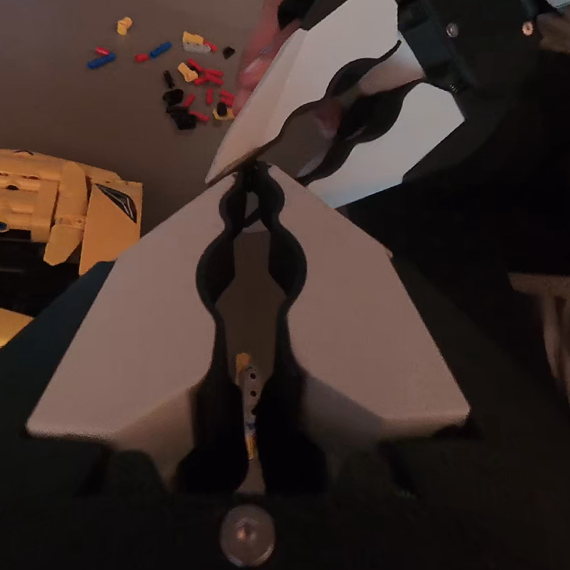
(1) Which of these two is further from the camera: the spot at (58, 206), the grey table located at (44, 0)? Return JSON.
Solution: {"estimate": "grey table located at (44, 0)"}
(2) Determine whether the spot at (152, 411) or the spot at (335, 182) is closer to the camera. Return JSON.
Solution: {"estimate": "spot at (152, 411)"}
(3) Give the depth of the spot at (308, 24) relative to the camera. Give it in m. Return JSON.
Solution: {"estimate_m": 0.151}
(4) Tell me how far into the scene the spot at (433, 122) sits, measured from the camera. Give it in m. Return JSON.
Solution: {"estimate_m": 0.177}
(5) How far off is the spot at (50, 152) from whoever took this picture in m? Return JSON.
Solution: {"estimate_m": 0.264}
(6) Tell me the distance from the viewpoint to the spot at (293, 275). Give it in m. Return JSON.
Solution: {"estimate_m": 0.100}
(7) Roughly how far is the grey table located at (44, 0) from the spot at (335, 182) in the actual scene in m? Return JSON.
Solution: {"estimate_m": 0.328}
